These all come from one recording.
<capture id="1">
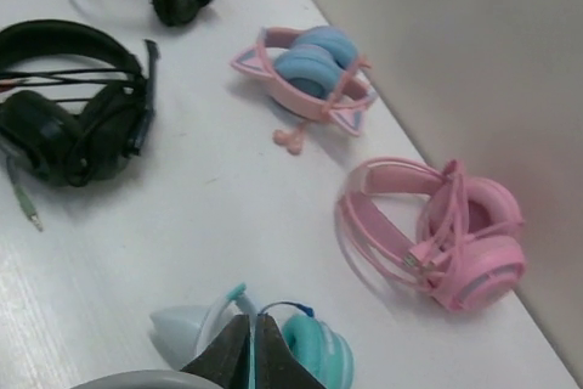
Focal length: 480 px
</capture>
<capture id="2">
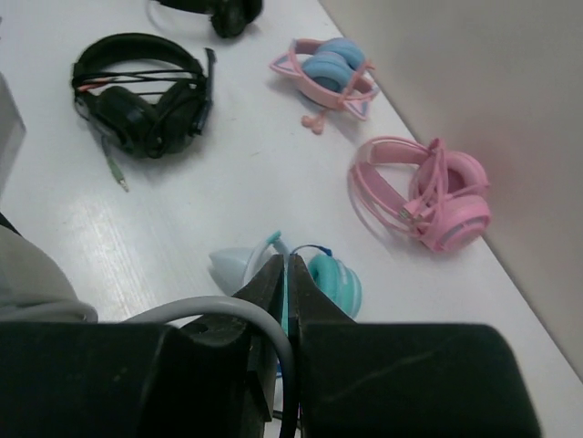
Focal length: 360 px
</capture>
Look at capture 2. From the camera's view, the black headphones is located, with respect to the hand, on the left.
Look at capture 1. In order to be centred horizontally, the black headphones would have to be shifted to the right.
